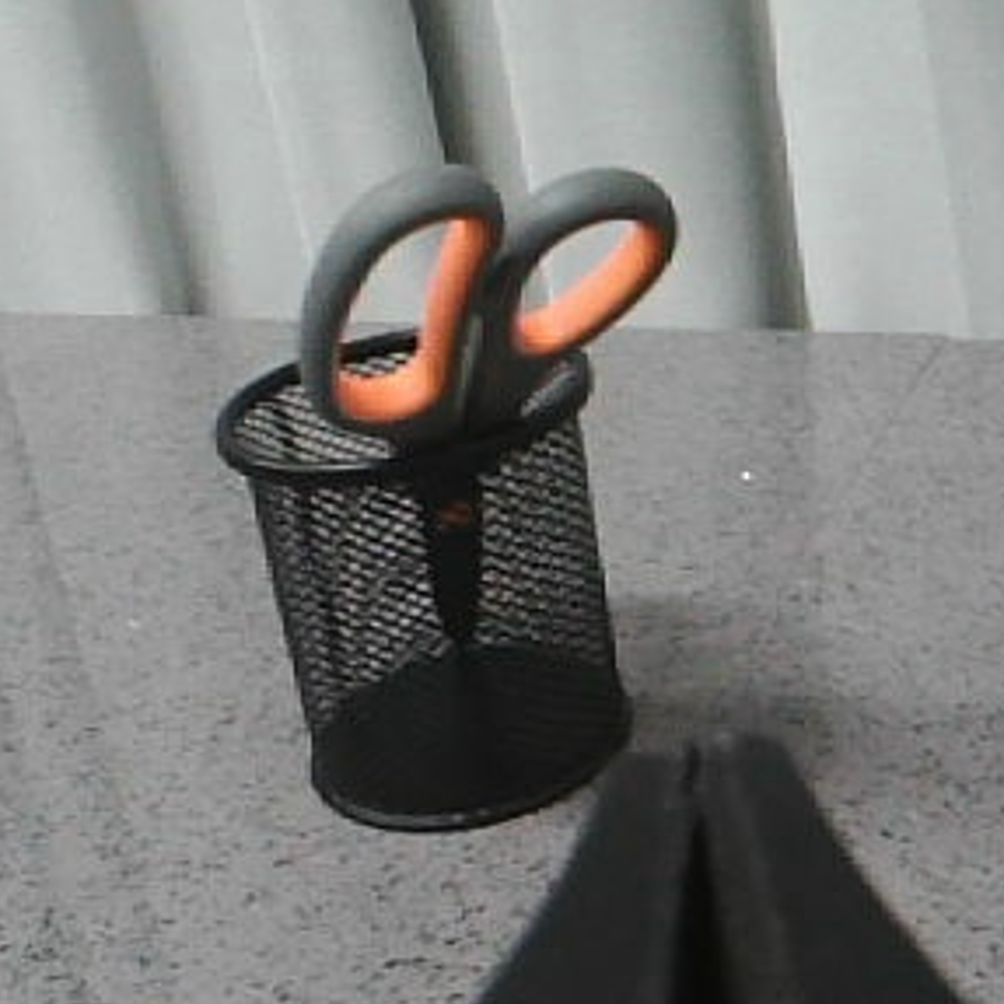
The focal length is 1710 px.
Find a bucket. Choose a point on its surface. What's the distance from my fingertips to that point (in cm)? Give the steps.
Where the fingertips would meet: pixel (716, 873), depth ≈ 11.7 cm
Bucket: pixel (439, 596), depth ≈ 38.0 cm
Ahead = object depth − fingertip depth = 38.0 − 11.7 = 26.3 cm
Right of the fingertips ≈ -6.0 cm
Down from the fingertips ≈ 1.0 cm
Total distance = √(ahead² + right² + down²) = √(26.3² + (-6.0)² + 1.0²) = 27.0 cm
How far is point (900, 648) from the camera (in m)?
0.458
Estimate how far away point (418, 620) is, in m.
0.382
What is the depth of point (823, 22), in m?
0.659
